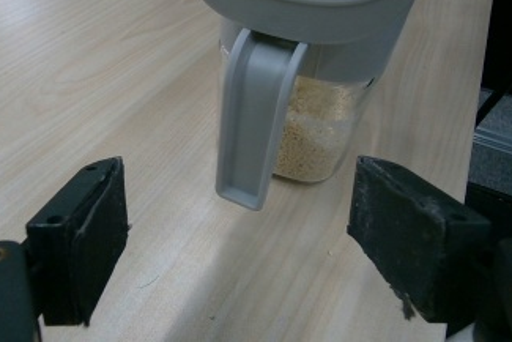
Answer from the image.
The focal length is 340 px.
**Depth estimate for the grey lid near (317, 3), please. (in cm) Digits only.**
9.6

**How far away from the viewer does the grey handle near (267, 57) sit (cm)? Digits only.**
11.2

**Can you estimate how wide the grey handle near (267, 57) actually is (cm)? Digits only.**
2.1

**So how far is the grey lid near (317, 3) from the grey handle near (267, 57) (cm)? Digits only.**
2.3

